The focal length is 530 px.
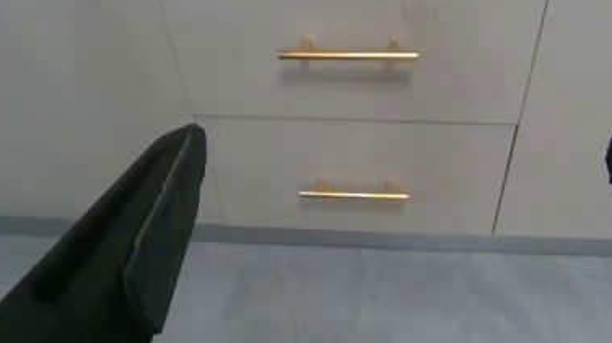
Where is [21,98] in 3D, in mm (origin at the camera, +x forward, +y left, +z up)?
(733, 363, 96)

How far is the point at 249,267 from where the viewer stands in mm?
862

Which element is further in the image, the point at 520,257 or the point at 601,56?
the point at 520,257

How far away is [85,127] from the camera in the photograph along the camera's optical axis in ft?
2.487

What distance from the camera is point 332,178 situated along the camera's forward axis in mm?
758

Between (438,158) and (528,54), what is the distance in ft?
0.622

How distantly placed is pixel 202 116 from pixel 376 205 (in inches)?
11.23

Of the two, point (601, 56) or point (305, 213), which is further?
point (305, 213)

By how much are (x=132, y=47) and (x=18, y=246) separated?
0.496 metres

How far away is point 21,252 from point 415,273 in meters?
0.648

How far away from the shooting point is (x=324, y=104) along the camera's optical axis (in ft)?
2.184

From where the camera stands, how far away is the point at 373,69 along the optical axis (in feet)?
2.015

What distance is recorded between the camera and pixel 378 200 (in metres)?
0.767

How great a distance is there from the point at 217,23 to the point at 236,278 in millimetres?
414

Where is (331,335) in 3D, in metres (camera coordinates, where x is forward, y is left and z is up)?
(0.759, -0.038, -0.232)

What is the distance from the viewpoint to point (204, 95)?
681 mm

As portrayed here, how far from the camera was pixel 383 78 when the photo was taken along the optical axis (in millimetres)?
623

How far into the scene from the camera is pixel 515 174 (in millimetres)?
708

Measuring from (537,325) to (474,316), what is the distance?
8.9 cm

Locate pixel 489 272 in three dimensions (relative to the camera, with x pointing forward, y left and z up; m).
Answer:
(0.798, -0.283, -0.156)
